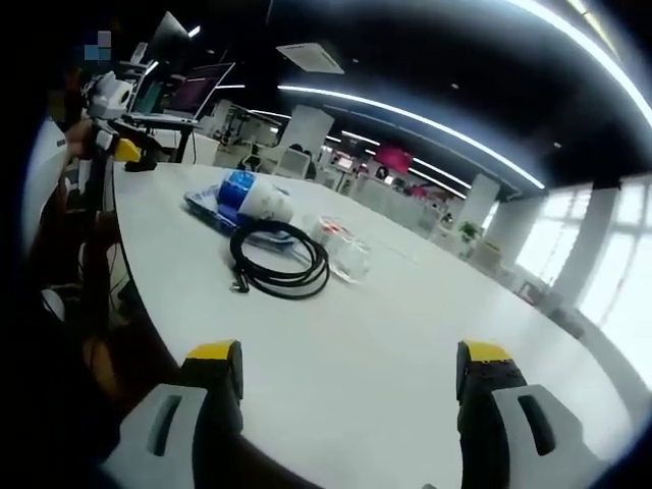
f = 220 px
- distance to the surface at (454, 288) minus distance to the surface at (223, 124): -3704 millimetres
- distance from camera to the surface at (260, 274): 223 millimetres
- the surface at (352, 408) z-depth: 135 millimetres
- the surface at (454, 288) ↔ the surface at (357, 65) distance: 3698 millimetres
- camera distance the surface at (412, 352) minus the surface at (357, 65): -2353 millimetres
